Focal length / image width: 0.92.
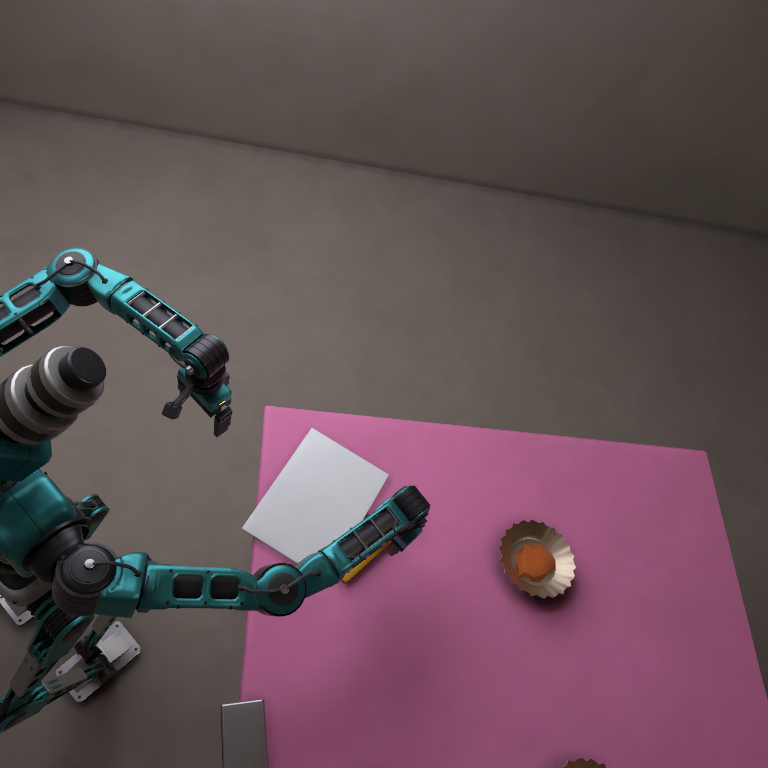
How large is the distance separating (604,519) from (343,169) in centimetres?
205.3

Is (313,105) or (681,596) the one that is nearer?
(681,596)

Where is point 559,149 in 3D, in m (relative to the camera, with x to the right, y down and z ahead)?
(0.779, -1.041, 3.172)

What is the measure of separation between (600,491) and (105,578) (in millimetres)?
1237

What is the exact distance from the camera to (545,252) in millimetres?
3253

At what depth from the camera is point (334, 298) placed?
112.22 inches

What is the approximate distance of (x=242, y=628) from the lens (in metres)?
2.175

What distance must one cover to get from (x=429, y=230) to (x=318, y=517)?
185.1 centimetres

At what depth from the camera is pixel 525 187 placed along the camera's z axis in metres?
3.373

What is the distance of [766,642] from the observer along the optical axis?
2.569m

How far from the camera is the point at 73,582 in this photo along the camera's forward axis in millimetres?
1058

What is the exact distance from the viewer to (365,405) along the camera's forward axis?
2649 millimetres

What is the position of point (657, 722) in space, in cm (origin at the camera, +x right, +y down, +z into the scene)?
(60.6, 75.0, 158.4)

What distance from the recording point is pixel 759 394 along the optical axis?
10.312 feet

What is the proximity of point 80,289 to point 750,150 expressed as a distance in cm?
302.8

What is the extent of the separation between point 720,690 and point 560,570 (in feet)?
1.487

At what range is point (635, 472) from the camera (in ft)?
6.204

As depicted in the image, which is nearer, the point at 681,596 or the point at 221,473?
the point at 681,596

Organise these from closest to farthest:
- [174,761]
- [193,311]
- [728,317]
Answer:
[174,761]
[193,311]
[728,317]

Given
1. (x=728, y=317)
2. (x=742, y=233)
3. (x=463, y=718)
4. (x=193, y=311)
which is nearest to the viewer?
(x=463, y=718)

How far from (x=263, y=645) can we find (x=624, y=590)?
864 millimetres

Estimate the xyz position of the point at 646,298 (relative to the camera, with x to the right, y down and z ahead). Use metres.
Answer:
(1.199, -0.391, 3.264)

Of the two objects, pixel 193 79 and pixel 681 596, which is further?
pixel 193 79
